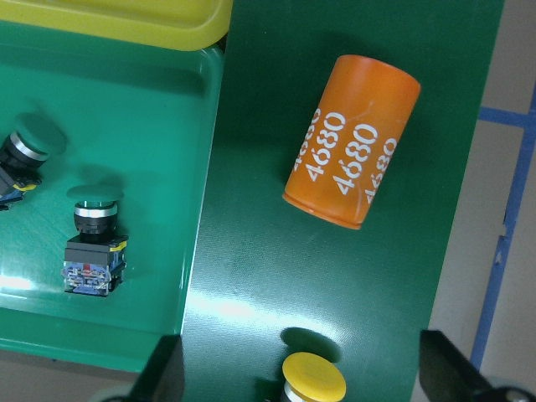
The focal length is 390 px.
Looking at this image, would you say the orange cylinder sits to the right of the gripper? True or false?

true

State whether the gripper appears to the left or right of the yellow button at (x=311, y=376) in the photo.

left

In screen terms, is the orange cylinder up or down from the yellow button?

up

